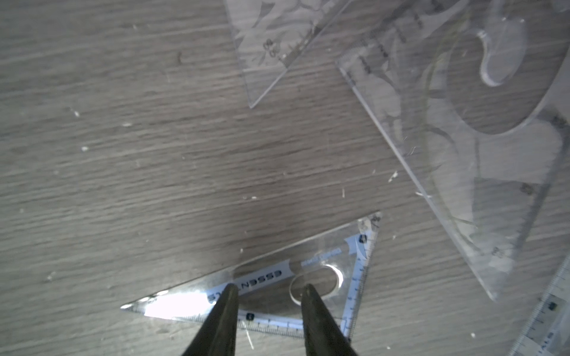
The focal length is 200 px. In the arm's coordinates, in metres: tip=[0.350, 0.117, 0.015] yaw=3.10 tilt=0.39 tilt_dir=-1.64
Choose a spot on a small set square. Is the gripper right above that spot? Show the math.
Small set square: at (268, 274)
Where the gripper would land: (276, 287)
Offset right in the image ≈ -0.004 m
Offset up in the image ≈ 0.007 m
Image right, in the arm's axes = (cos(yaw), sin(yaw)) = (cos(3.10), sin(3.10)) = (-0.999, 0.042)
Image up, in the arm's axes = (-sin(yaw), cos(yaw)) = (-0.042, -0.999)
Move = offset right · image right + offset up · image up = -0.004 · (-0.999, 0.042) + 0.007 · (-0.042, -0.999) = (0.004, -0.007) m
Goal = tip + move = (0.350, 0.117) + (0.004, -0.007) = (0.354, 0.110) m
Length of the move = √(0.004² + (-0.007)²) = 0.008 m
Lined up (within 0.02 m)? 0.008 < 0.02, so yes
